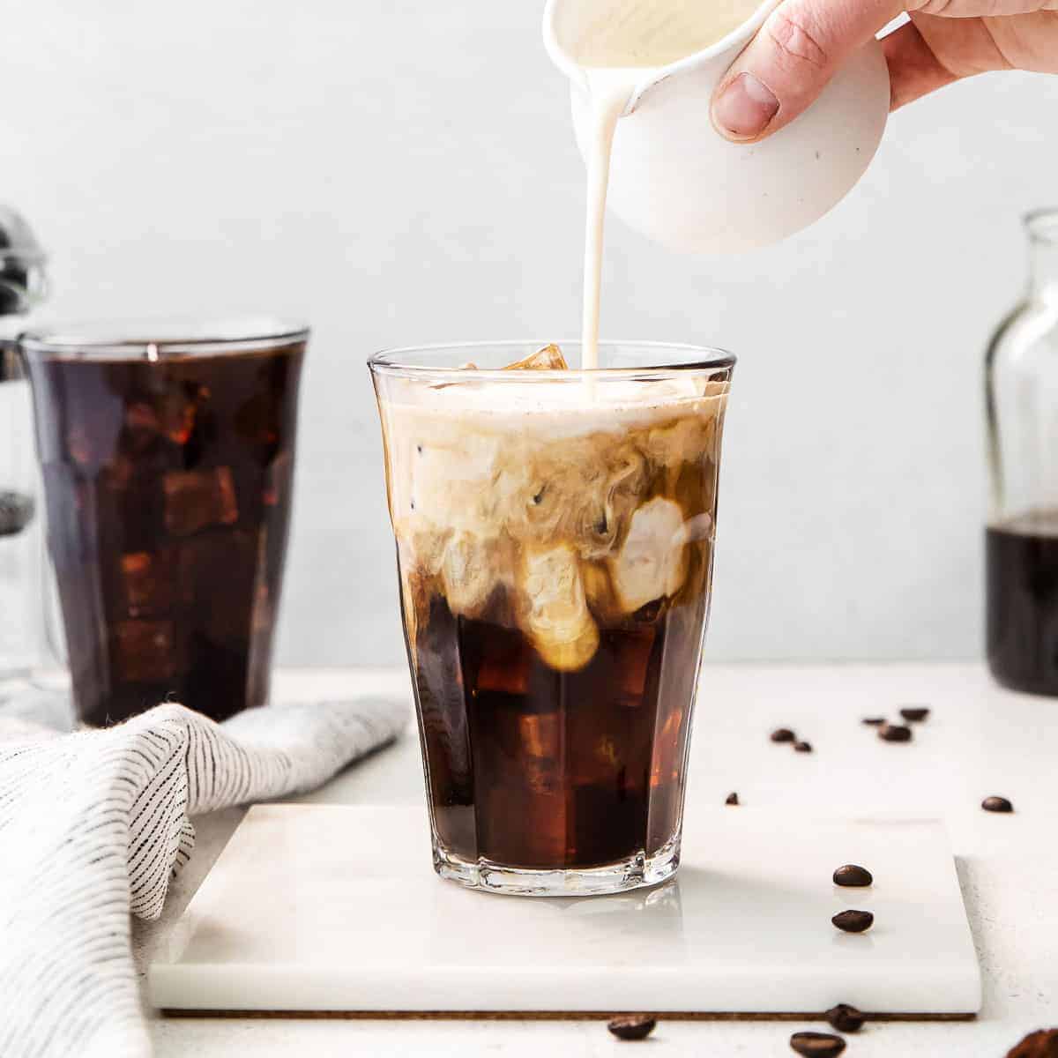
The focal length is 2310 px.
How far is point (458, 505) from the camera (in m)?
0.525
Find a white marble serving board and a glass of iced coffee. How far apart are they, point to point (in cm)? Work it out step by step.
White marble serving board: at (568, 951), depth ≈ 50.2 cm
Glass of iced coffee: at (555, 599), depth ≈ 52.3 cm
Difference across the image ≈ 7.6 cm
Depth difference = 52.3 − 50.2 = 2.1 cm
Total distance = √(difference across the image² + depth difference²) = √(7.6² + 2.1²) = 7.9 cm
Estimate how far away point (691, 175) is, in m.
0.537
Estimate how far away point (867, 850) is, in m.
0.564
